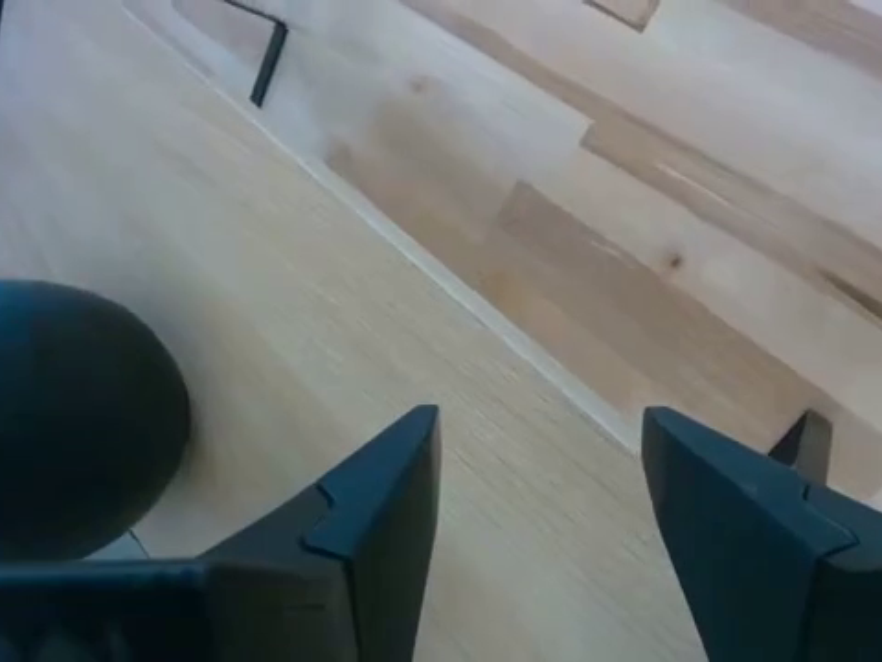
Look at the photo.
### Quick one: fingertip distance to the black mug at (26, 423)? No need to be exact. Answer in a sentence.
It measures 6 inches.

